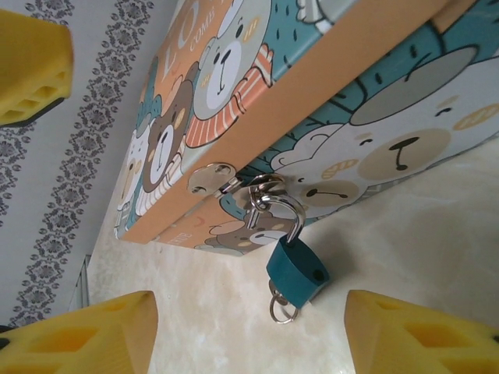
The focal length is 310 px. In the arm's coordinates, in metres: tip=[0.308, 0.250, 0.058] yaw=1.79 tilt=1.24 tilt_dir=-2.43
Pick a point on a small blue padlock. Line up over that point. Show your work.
Small blue padlock: pixel (296, 269)
Where the gripper would land: (350, 317)
Offset right in the picture ≈ -0.006 m
Offset up in the picture ≈ 0.017 m
Picture right, in the arm's axes = (cos(yaw), sin(yaw)) = (cos(1.79), sin(1.79)) = (-0.217, 0.976)
Picture up, in the arm's axes = (-sin(yaw), cos(yaw)) = (-0.976, -0.217)
Move = offset right × picture right + offset up × picture up = -0.006 × (-0.217, 0.976) + 0.017 × (-0.976, -0.217) = (-0.015, -0.010) m
New position = tip + move = (0.308, 0.250) + (-0.015, -0.010) = (0.293, 0.240) m
Distance to move = √((-0.015)² + (-0.010)²) = 0.018 m
Already lined up (within 0.02 m)? 0.018 < 0.02, so yes
